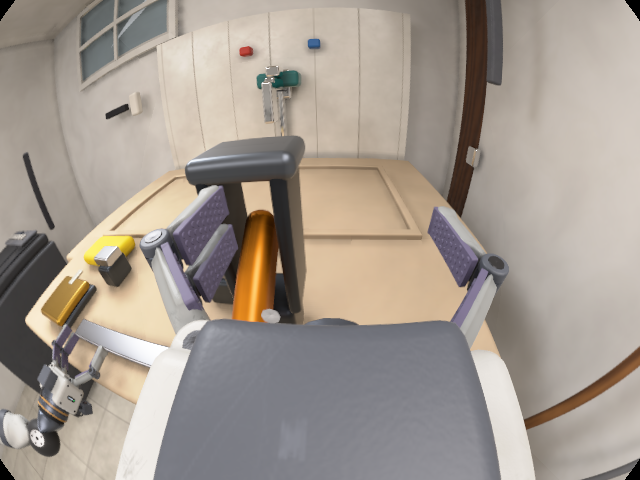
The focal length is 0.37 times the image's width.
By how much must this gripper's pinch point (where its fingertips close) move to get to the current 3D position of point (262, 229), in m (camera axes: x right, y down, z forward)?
(-0.064, 0.002, 0.099)

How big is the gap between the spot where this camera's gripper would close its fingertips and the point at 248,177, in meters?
0.081

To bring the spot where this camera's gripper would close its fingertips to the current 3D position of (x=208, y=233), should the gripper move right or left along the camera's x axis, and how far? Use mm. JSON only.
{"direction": "left", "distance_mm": 62}

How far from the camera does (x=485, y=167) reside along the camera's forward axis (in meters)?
0.898

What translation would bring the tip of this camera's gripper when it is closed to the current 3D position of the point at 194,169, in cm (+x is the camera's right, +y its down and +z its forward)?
(-10.9, -4.5, 3.5)

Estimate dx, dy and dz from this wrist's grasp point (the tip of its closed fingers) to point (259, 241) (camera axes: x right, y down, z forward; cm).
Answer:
(-6.6, 1.4, 9.3)

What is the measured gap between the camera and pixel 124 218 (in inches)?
27.76

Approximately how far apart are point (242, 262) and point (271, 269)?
3.0 centimetres

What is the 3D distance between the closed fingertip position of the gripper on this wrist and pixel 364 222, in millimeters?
514

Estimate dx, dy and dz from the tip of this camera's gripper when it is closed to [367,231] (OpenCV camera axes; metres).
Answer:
(0.111, -0.008, 0.435)

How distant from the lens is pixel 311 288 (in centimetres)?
44.0

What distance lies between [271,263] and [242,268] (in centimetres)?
3.1

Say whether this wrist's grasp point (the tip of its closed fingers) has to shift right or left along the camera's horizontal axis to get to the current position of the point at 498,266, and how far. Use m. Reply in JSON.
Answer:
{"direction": "right", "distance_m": 0.070}

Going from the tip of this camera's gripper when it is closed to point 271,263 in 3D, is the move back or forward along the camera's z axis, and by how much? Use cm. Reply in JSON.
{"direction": "forward", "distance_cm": 9.9}

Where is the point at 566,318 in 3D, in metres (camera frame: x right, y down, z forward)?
(0.773, 0.246, 0.406)

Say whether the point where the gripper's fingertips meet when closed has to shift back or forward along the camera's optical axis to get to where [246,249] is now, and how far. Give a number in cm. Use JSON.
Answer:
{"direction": "forward", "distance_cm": 9.0}

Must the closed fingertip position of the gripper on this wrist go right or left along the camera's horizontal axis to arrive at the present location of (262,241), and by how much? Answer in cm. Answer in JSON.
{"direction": "left", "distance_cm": 6.3}

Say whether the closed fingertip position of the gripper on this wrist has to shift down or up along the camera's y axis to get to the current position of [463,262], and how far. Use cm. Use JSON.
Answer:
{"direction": "down", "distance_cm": 2.3}

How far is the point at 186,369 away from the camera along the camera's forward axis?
18mm

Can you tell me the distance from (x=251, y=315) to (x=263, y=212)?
106 millimetres
